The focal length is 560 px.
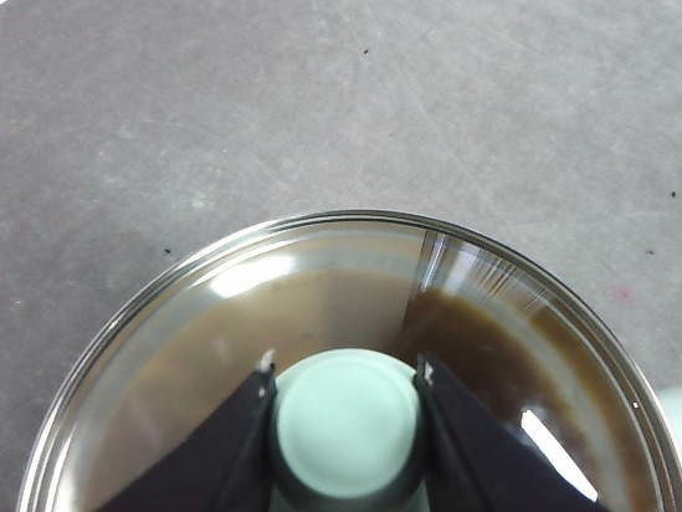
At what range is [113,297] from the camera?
328 millimetres

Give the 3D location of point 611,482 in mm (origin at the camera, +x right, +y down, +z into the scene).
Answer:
(69, 57, 144)

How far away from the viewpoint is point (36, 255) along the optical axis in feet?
1.124

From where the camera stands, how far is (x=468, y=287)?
0.170m

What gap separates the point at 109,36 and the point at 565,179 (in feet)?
1.189

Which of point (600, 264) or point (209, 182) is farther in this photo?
point (209, 182)

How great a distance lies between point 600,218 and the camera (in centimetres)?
35.7

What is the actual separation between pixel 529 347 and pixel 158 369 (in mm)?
105

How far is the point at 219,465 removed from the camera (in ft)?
0.271

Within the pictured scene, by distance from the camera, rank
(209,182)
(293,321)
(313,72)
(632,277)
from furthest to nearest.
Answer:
(313,72) > (209,182) > (632,277) > (293,321)

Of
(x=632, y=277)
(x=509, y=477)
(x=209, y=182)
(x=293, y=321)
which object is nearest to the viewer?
(x=509, y=477)

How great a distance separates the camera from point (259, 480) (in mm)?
103

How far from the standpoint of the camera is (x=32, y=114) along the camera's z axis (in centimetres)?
40.4

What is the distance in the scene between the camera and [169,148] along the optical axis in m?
0.388

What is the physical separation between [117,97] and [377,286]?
1.041 feet

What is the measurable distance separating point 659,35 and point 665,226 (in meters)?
0.193

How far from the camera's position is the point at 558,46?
0.443 meters

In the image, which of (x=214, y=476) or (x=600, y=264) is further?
(x=600, y=264)

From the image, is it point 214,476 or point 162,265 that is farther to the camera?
point 162,265

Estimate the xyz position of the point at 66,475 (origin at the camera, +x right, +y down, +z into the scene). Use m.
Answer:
(-0.069, 0.055, 0.145)

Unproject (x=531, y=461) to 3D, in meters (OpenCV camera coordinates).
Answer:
(0.027, 0.029, 0.081)

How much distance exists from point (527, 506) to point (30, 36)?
0.508 meters

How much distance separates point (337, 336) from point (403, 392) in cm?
7.5
